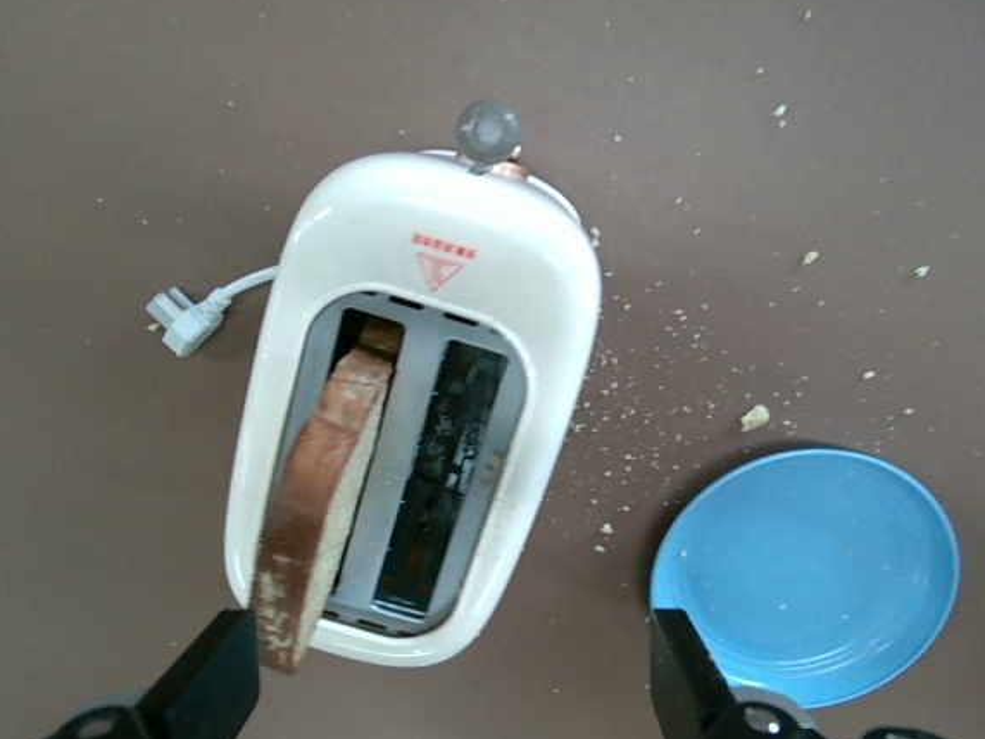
- the blue plate at (809, 565) lateral offset from jaws: right by 222 millimetres
- the blue plate at (809, 565) approach-axis distance ahead of gripper: 283 millimetres
